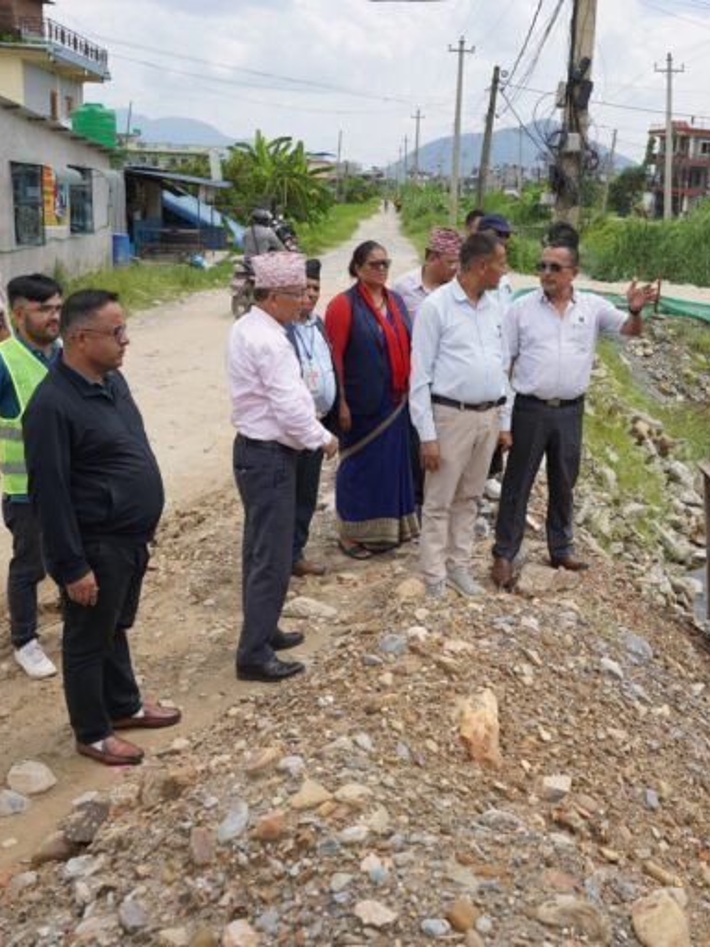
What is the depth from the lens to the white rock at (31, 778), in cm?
360.0
